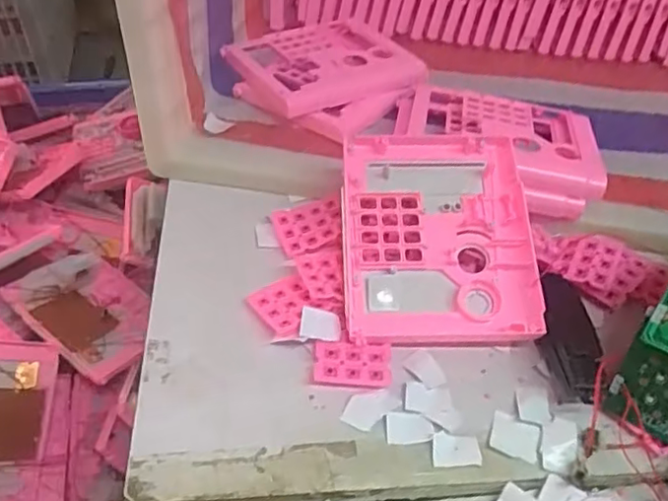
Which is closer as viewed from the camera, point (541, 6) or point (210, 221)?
point (210, 221)

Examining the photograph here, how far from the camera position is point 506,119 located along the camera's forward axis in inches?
22.15

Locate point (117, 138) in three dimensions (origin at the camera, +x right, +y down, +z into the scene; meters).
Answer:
(-0.317, -0.164, 0.910)

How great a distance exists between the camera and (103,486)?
0.682 meters

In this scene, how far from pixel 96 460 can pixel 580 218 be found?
573mm

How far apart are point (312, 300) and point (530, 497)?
0.185m

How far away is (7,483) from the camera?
0.618m

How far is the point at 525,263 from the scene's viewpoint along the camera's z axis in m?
0.442

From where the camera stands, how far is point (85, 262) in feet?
2.507

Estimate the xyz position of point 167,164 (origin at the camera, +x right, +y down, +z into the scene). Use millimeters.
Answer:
(-145, -75, 540)

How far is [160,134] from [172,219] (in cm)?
9.2

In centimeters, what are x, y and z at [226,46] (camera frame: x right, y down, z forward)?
(-10.4, -19.7, 60.0)

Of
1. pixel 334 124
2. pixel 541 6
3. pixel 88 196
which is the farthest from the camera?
pixel 88 196

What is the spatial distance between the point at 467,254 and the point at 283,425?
186 mm

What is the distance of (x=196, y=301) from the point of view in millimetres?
448

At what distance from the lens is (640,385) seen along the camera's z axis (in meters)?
0.385

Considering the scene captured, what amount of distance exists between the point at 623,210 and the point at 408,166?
18.8cm

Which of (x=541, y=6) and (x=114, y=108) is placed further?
(x=114, y=108)

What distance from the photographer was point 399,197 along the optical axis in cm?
47.0

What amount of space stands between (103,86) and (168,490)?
0.914 m

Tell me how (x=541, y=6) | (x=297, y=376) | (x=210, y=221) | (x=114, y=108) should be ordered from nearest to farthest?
(x=297, y=376)
(x=210, y=221)
(x=541, y=6)
(x=114, y=108)

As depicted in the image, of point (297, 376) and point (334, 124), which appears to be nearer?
point (297, 376)

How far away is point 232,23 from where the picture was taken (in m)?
0.643
